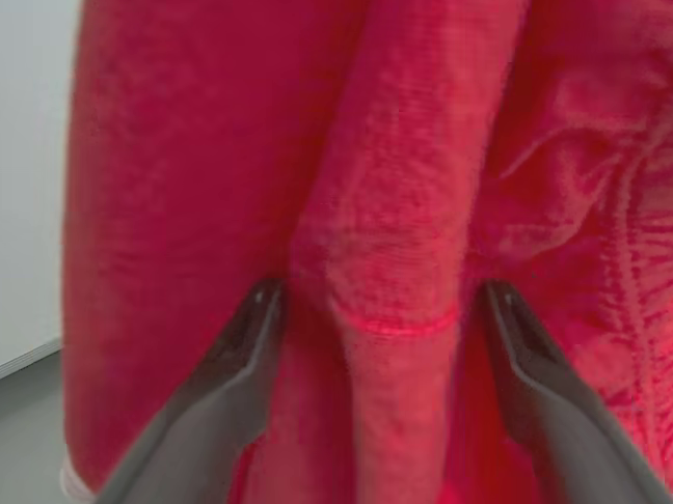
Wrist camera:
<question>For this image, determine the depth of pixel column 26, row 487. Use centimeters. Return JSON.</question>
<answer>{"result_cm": 54.0}</answer>
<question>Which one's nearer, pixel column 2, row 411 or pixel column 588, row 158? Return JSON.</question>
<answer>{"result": "pixel column 588, row 158"}</answer>
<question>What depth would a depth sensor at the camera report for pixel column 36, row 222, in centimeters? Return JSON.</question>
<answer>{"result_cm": 49.9}</answer>
